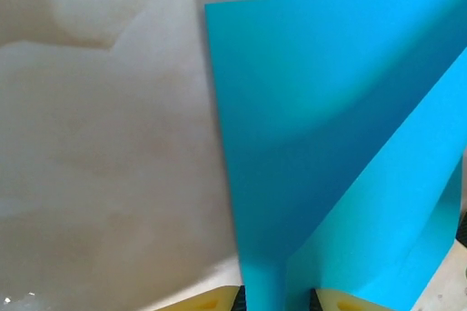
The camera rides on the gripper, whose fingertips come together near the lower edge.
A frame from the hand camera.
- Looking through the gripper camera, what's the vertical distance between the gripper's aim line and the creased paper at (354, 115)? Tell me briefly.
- About 47 millimetres up.
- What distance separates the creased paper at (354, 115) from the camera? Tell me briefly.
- Somewhere near 86 millimetres.
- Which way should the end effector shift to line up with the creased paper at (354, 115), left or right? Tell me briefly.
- Right!
